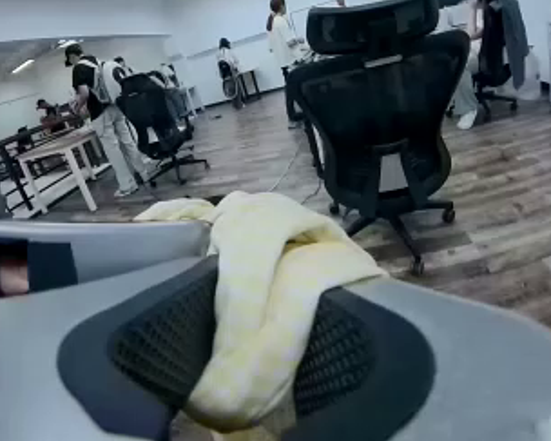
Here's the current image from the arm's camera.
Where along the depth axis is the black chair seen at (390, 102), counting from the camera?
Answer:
0.72 meters
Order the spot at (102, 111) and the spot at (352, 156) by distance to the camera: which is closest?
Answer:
the spot at (352, 156)
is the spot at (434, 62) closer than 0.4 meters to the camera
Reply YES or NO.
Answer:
NO
